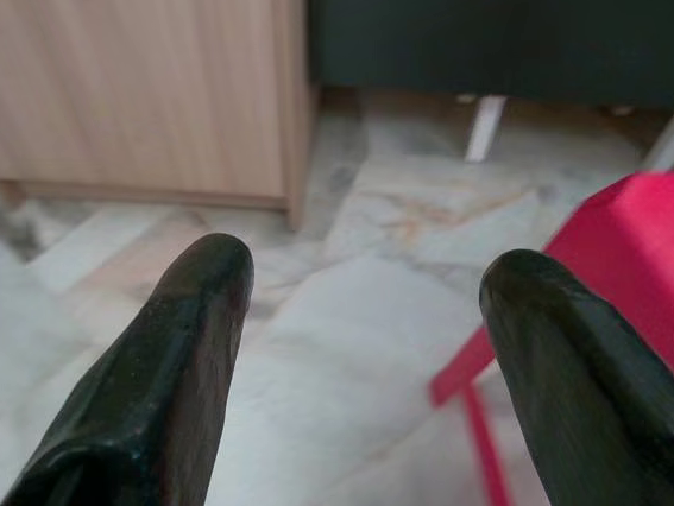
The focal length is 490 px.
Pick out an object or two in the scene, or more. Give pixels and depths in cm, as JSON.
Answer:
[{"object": "stool", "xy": [641, 238], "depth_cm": 34.3}]

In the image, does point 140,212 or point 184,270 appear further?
point 140,212

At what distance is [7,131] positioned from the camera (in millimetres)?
794

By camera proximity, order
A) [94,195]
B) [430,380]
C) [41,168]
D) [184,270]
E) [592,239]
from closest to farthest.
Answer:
[184,270] → [592,239] → [430,380] → [41,168] → [94,195]

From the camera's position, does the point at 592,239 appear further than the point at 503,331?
Yes

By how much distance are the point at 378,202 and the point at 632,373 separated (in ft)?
3.129

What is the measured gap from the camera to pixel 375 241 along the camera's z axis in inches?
36.76

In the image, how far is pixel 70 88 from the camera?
0.720 metres

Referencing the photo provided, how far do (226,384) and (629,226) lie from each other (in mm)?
353

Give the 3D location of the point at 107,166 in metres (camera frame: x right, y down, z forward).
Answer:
(-0.399, -0.149, 0.835)

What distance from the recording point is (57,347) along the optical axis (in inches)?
30.31

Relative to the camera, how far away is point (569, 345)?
7.1cm

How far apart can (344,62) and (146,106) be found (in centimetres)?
34.1

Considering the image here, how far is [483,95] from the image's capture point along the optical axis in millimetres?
874

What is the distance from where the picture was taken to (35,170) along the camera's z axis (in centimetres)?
85.3

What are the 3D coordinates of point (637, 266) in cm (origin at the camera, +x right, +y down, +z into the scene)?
(21.1, 1.0, 33.9)

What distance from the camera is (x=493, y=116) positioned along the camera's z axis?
3.295ft

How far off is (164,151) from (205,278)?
786 millimetres
